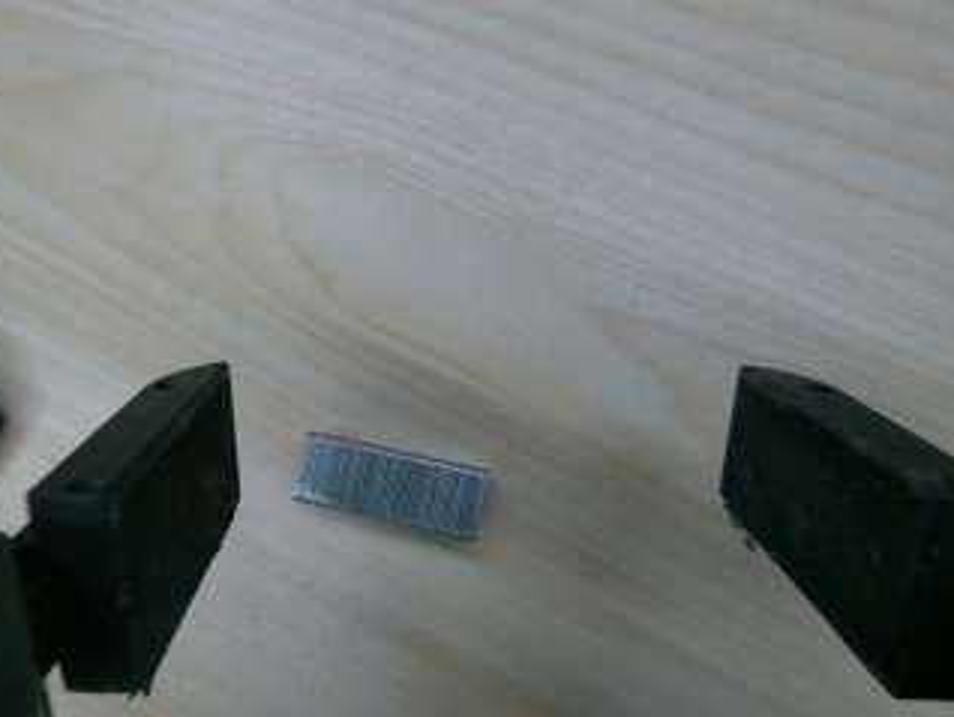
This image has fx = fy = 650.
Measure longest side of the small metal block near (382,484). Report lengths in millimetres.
approximately 34 mm
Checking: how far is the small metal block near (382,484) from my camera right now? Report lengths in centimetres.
approximately 11.7 cm
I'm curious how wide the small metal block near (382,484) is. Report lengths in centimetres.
approximately 1.2 cm
